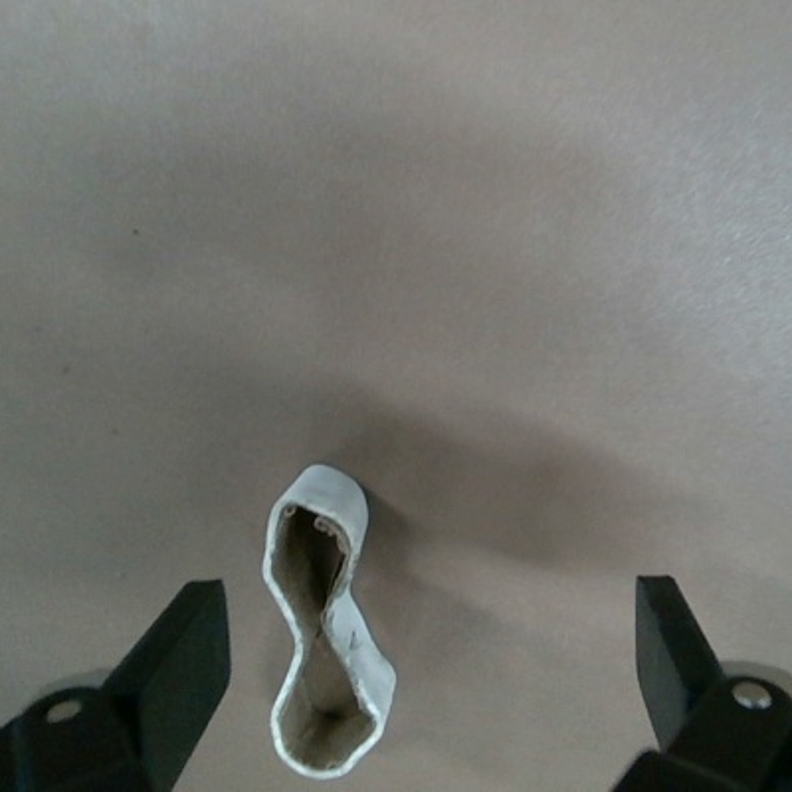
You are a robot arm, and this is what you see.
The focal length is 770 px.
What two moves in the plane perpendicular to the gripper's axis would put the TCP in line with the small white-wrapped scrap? The horizontal and vertical correction to target the small white-wrapped scrap is 1.1 inches to the left and 1.6 inches down.
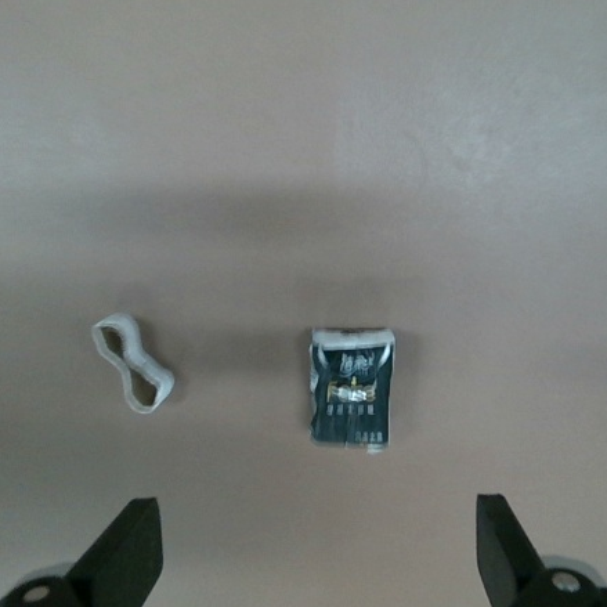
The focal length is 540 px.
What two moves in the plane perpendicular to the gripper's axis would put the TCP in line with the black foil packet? The horizontal and vertical correction to target the black foil packet is 0.5 inches to the right and 0.2 inches up.
